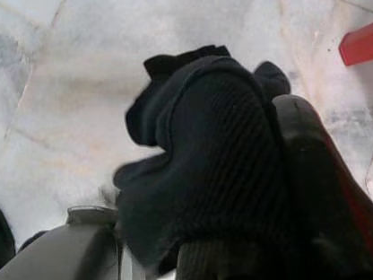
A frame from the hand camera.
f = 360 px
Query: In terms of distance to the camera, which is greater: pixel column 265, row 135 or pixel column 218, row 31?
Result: My answer is pixel column 218, row 31.
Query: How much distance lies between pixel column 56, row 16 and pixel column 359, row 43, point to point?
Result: About 20.7 inches apart.
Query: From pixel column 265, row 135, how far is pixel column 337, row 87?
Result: Close to 25.3 inches.
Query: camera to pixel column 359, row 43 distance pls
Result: The depth is 23.4 inches.
